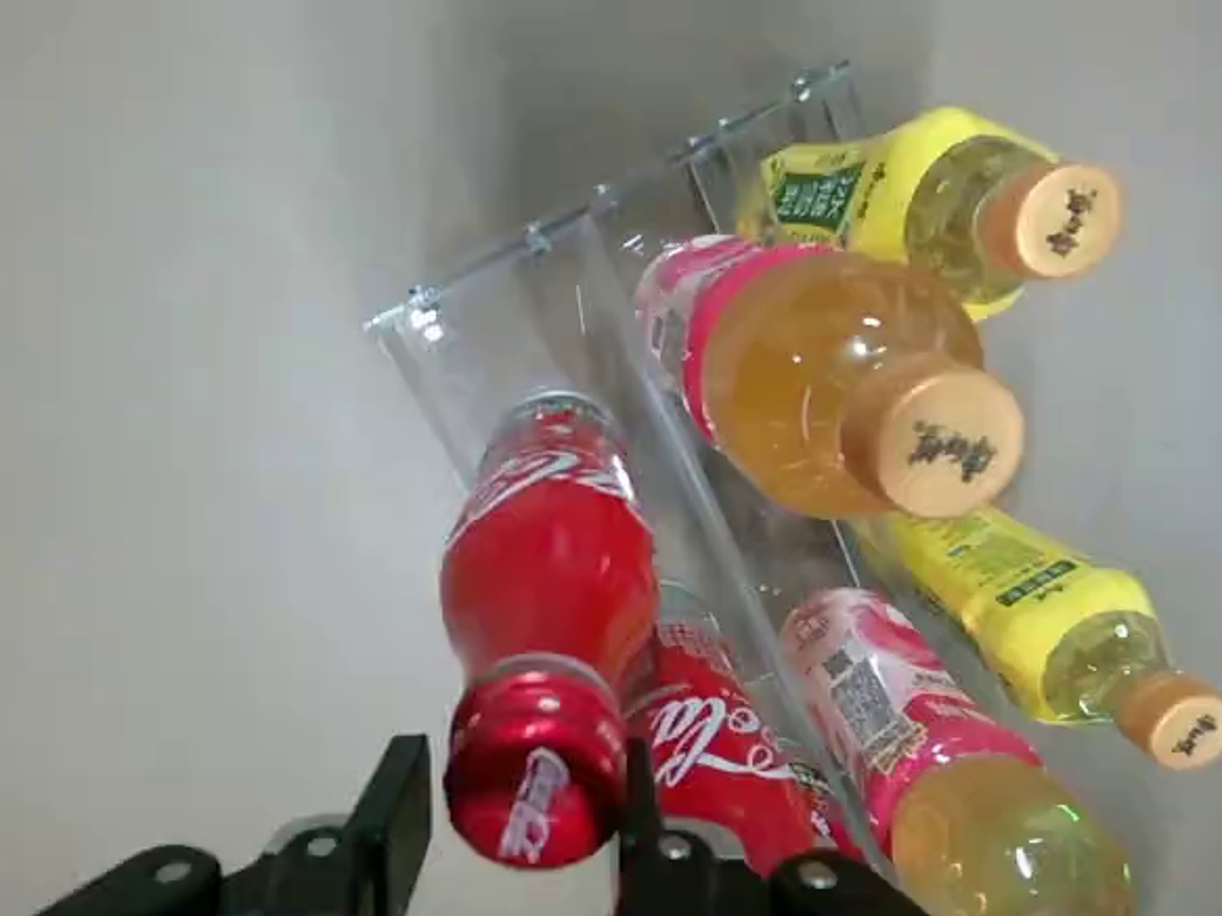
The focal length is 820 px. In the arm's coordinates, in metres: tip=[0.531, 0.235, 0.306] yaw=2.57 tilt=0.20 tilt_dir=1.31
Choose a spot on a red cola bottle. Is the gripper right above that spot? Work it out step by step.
Red cola bottle: at (548, 585)
Where the gripper would land: (521, 430)
Offset right in the image ≈ 0.007 m
Offset up in the image ≈ 0.030 m, ignoring height (the point only appears below the landing spot because of the viewpoint)
Image right, in the arm's axes = (cos(yaw), sin(yaw)) = (cos(2.57), sin(2.57)) = (-0.841, 0.541)
Image up, in the arm's axes = (-sin(yaw), cos(yaw)) = (-0.541, -0.841)
Move = offset right * image right + offset up * image up = 0.007 * (-0.841, 0.541) + 0.030 * (-0.541, -0.841) = (-0.022, -0.021) m
New position = tip + move = (0.531, 0.235) + (-0.022, -0.021) = (0.509, 0.214) m
Distance to move = sqrt((-0.022)^2 + (-0.021)^2) = 0.030 m
Lined up (within 0.02 m)? 0.030 >= 0.02, so no
